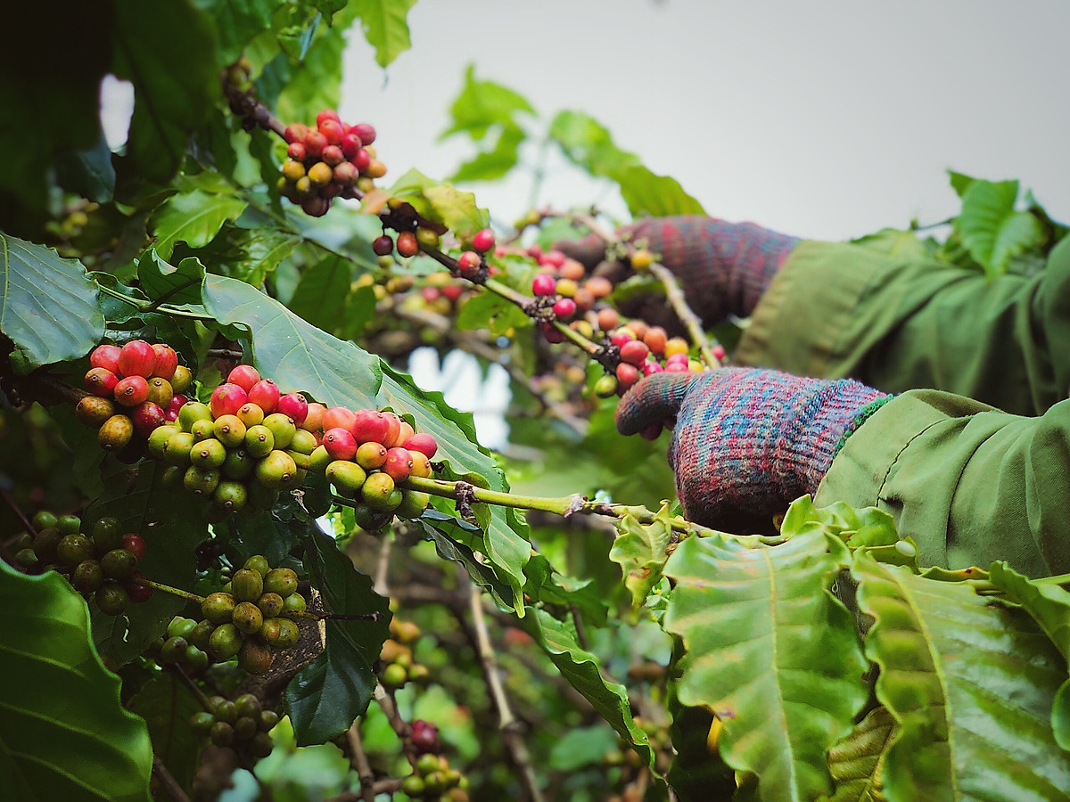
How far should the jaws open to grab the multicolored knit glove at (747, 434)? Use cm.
9.1

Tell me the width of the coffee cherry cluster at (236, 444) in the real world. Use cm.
6.8

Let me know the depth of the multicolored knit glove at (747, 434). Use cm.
68.2

